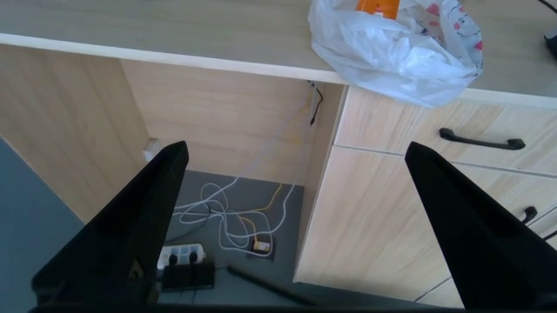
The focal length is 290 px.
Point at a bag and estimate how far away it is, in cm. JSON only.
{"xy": [396, 39], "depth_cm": 32.1}
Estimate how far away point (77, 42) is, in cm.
43.4
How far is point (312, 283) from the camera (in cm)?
104.6
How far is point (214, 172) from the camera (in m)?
1.373
